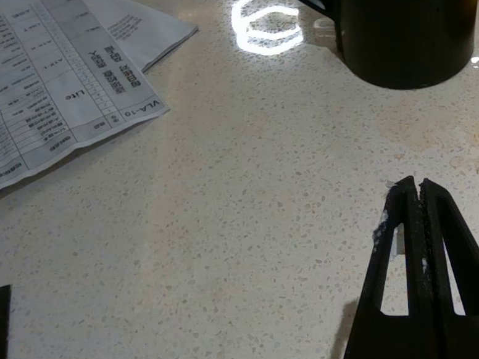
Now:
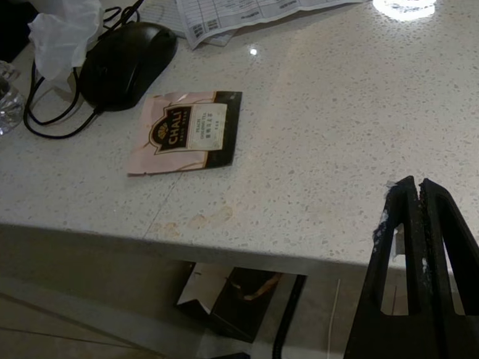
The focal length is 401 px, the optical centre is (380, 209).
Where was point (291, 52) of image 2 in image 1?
[76, 206]
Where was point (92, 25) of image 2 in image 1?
out of view
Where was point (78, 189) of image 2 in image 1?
out of view
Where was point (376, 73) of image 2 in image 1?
[184, 210]
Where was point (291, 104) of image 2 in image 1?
[83, 283]
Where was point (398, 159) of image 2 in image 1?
[226, 327]
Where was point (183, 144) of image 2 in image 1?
out of view
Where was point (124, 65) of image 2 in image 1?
out of view
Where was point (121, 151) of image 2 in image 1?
out of view
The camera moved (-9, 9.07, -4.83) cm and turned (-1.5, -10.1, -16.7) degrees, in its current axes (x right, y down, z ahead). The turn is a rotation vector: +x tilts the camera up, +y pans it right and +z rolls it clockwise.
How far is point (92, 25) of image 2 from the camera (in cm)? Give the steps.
Same point in image 1: out of view, so can't triangulate
Depth by eye ≈ 40.3 cm
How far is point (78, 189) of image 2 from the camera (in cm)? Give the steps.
Same point in image 1: out of view, so can't triangulate
Depth by eye ≈ 36.2 cm
